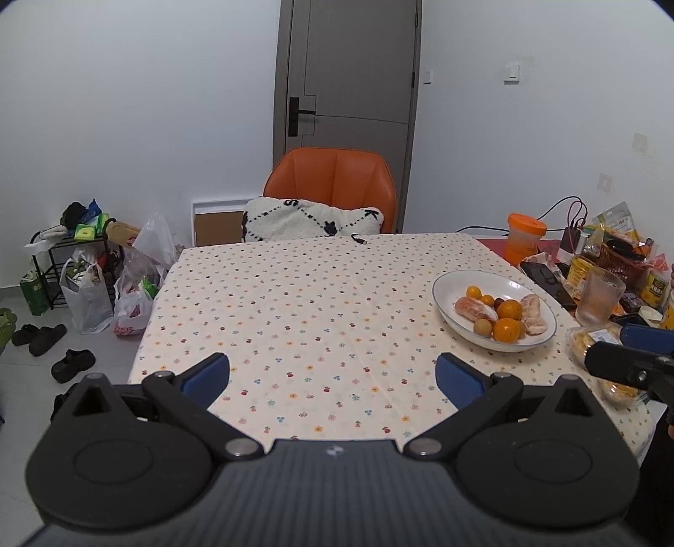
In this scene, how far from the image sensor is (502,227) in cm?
124.8

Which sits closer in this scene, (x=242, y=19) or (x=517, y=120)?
(x=517, y=120)

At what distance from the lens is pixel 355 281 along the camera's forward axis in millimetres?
541

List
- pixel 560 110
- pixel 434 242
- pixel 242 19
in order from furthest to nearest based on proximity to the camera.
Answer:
1. pixel 242 19
2. pixel 560 110
3. pixel 434 242

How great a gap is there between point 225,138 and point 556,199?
1.673 m

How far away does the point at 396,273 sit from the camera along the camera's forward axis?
575 mm

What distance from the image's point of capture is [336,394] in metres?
0.321

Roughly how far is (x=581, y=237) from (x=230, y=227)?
1669 mm

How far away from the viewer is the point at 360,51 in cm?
150.4

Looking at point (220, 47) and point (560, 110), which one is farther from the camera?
point (220, 47)

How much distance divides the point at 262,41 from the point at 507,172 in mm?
1463

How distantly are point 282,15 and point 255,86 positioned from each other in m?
0.477

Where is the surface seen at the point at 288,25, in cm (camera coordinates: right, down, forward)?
(-26.0, -145.0, 132.1)

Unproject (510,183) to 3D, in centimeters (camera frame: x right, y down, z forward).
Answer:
(75.8, -42.2, 115.6)

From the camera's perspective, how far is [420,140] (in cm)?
178.9

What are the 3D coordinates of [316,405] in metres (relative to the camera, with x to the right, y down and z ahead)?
(-0.019, 0.129, 0.306)

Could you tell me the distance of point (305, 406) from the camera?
304mm

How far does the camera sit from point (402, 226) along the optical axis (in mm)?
2152

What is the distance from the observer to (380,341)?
1.331 feet

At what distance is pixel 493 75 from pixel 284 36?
113.3cm

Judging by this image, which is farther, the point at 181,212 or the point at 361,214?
the point at 181,212

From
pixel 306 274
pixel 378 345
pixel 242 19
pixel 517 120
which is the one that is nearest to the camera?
pixel 378 345

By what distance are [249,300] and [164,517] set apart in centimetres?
44.6
